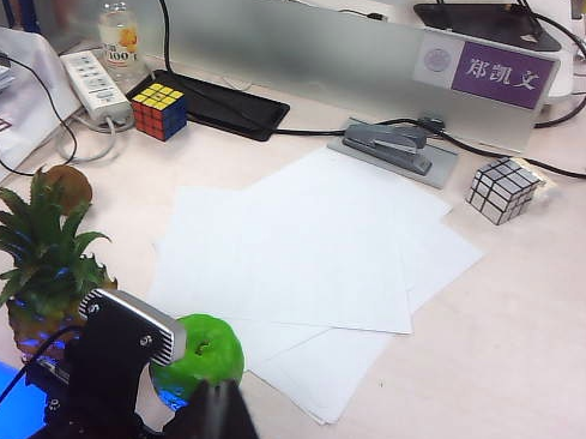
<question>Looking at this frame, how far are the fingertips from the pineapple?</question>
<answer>approx. 39.9 cm</answer>
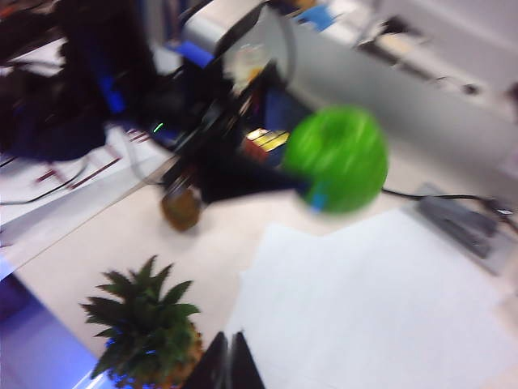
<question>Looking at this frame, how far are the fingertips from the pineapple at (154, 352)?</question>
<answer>approx. 27.4 cm</answer>
